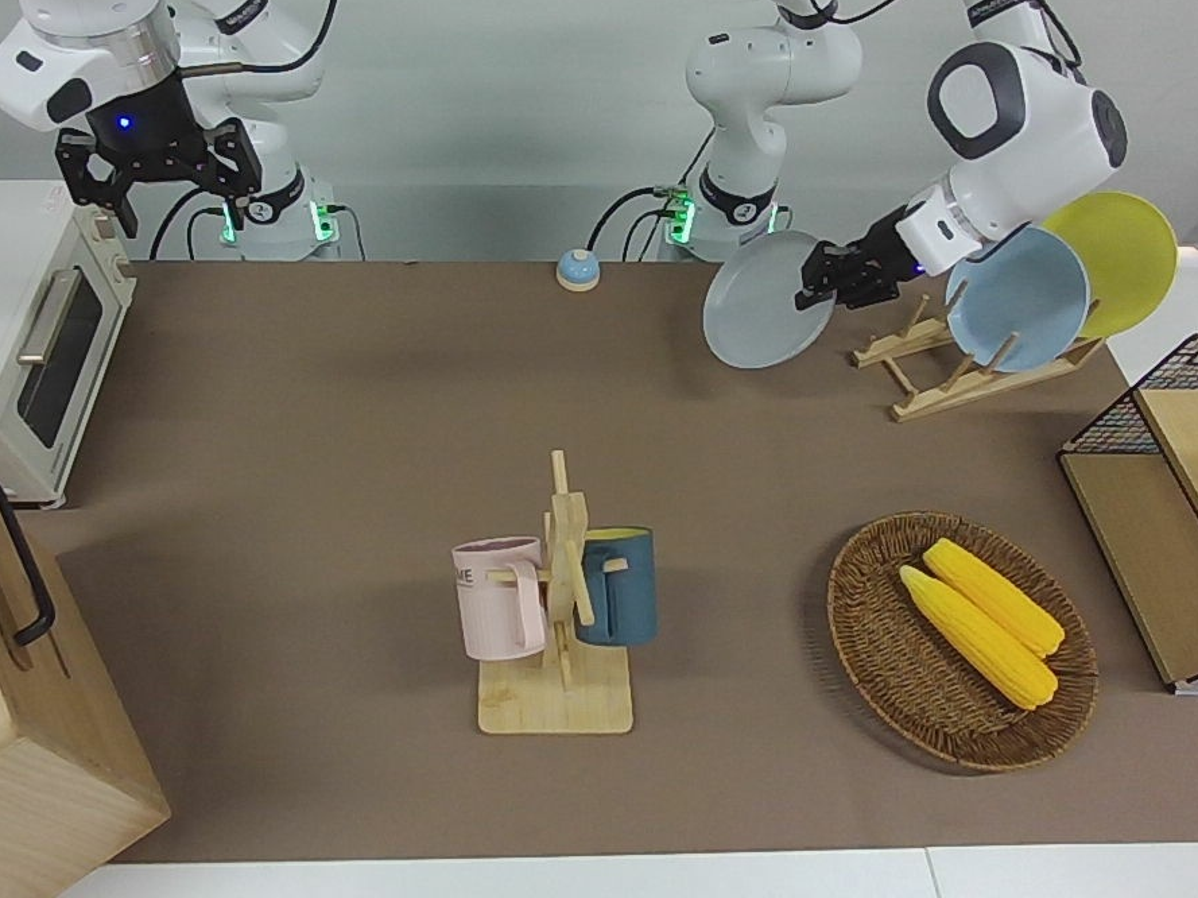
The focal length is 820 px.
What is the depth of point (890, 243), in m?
0.88
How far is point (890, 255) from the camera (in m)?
0.88
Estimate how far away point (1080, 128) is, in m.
0.73
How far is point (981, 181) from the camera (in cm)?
79.3
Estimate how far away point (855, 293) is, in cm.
95.8
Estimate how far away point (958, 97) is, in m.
0.79
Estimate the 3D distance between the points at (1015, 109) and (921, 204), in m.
0.11
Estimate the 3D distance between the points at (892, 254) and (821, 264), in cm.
7.4
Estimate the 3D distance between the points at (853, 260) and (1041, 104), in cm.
22.3
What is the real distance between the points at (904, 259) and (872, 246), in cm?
3.7
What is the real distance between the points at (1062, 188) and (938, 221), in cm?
10.3
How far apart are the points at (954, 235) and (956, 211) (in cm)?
2.3
